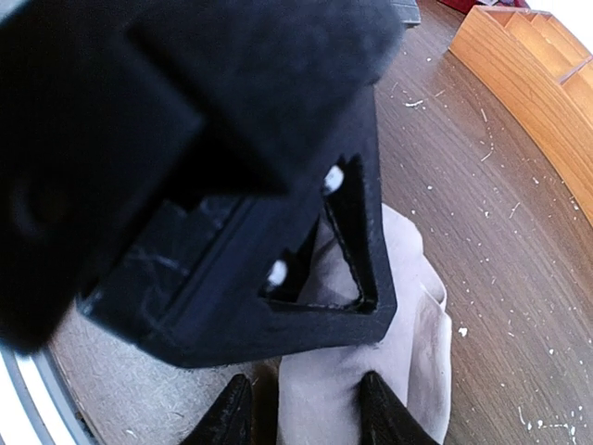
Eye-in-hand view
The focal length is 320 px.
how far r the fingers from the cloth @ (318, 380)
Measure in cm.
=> 0.5 cm.
